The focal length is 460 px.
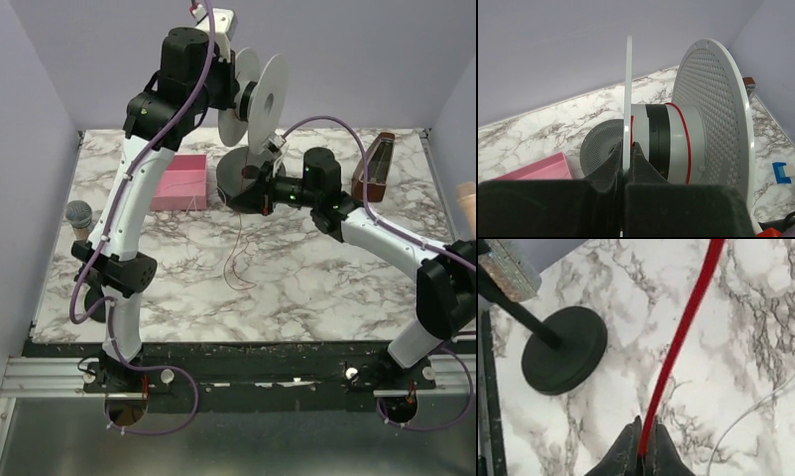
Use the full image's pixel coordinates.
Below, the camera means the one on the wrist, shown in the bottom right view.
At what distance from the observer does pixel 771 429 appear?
1.252ft

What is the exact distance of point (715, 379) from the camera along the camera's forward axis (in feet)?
1.43

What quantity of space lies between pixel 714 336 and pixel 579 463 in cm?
18.5

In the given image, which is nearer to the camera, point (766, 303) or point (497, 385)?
point (766, 303)

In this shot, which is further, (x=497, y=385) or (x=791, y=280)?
(x=497, y=385)

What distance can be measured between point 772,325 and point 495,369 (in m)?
0.36

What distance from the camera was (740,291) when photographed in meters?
0.47

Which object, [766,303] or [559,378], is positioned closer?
[766,303]

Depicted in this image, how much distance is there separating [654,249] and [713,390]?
0.742 feet

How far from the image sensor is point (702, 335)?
0.47 meters

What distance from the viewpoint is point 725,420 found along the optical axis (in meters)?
0.41

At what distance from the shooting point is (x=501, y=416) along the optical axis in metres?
0.56

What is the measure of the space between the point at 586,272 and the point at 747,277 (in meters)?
0.23

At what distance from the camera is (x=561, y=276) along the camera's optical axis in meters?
0.65

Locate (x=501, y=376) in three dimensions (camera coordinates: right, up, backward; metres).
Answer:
(-0.170, -0.024, -0.599)

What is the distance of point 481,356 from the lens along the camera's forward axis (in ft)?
2.12

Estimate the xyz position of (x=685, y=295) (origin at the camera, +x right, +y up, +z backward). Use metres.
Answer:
(0.055, 0.068, -0.509)
